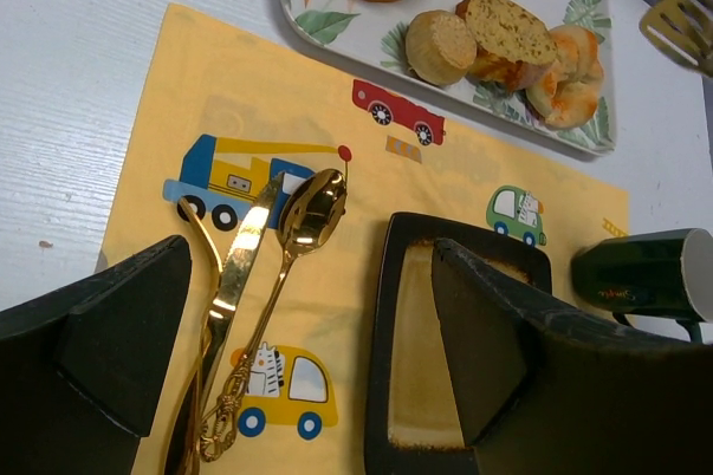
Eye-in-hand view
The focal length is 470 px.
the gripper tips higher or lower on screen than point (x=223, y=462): higher
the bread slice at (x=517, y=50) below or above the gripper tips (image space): above
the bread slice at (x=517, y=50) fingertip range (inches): 14.9
